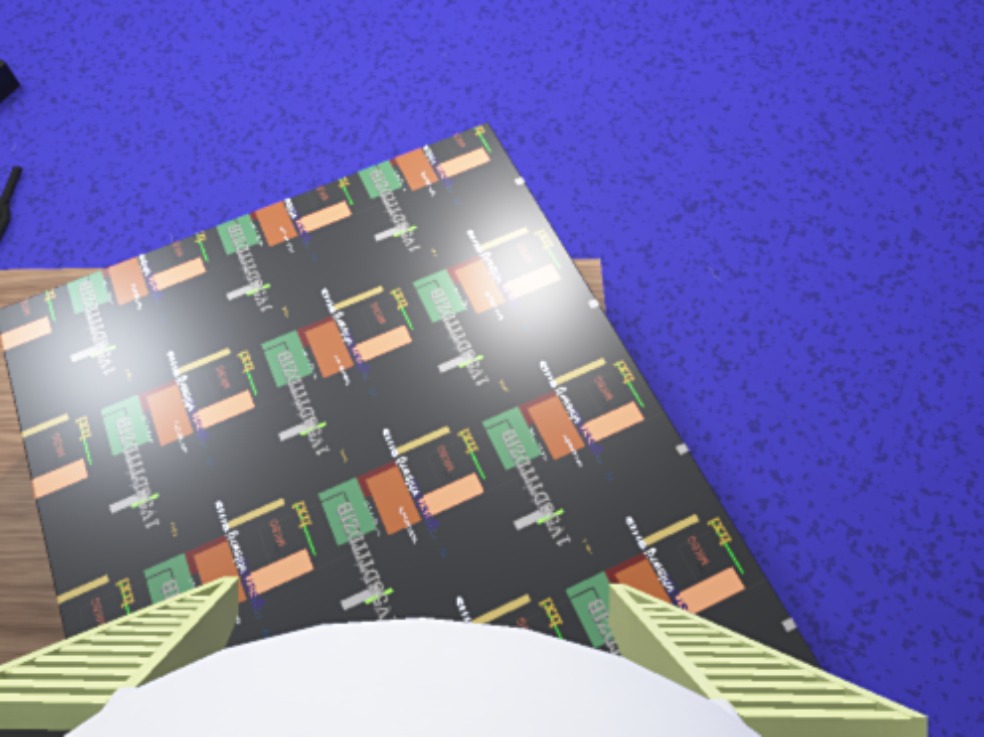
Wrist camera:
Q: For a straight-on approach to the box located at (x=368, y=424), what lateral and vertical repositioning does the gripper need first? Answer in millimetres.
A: Left by 20 mm, up by 3 mm
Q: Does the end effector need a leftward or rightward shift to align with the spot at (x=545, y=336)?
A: Right
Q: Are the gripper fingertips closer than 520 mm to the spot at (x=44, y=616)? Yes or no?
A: Yes
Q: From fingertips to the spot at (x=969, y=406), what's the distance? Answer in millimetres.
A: ~353 mm
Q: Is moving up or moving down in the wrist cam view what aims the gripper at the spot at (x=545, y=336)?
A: Up
